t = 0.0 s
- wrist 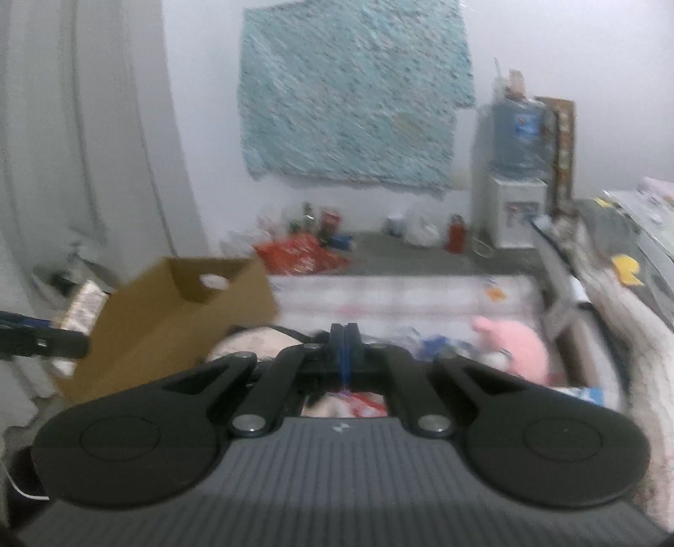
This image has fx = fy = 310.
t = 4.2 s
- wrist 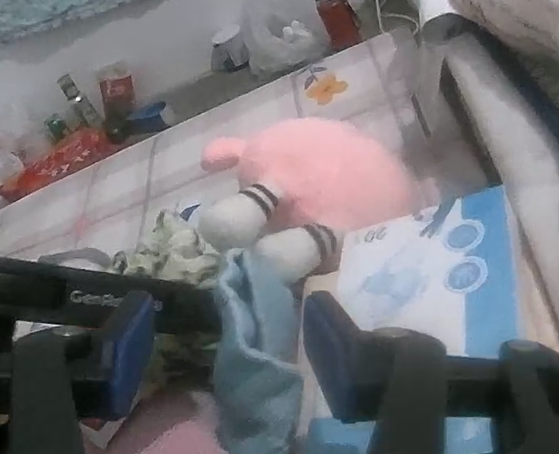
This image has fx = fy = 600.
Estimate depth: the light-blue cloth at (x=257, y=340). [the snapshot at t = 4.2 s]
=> 0.21m.
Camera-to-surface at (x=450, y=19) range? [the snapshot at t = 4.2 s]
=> 0.30m.
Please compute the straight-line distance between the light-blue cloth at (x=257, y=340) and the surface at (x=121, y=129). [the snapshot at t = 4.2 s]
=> 1.66m.
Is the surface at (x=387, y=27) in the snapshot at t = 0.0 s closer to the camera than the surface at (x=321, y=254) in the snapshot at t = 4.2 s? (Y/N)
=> N.
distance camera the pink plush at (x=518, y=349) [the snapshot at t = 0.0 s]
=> 0.29m.
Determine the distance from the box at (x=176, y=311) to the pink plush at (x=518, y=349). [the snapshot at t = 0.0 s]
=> 0.66m.
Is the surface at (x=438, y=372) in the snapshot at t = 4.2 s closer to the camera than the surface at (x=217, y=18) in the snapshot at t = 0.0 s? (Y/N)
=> Y.
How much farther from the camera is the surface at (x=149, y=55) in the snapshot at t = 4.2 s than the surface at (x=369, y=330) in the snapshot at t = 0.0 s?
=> 1.33m.
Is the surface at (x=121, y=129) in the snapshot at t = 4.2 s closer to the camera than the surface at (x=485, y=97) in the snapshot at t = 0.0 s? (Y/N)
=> N.
